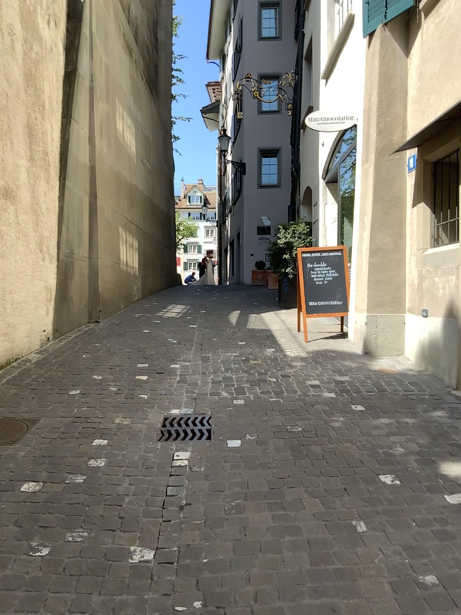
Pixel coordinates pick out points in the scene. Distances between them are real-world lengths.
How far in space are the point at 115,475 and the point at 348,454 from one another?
1398 mm

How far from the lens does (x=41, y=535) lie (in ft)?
7.55

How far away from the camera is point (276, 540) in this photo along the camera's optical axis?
230 centimetres

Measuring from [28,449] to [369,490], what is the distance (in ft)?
6.75

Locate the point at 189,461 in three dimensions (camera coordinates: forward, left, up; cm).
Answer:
(309, 25, -94)

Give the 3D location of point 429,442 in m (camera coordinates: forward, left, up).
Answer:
(3.28, -1.27, -0.87)

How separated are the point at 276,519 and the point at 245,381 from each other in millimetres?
2247

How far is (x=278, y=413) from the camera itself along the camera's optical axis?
153 inches

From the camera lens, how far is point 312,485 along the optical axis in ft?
9.10

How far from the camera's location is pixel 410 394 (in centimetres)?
425

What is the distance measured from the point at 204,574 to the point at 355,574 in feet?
2.01

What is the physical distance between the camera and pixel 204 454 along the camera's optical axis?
3197mm

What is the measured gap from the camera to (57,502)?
258cm

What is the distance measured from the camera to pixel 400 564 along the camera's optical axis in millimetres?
2109

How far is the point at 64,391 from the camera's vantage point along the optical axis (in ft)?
14.3

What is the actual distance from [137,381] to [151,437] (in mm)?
1279

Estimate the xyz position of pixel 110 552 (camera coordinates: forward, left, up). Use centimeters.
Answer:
(222, 52, -107)
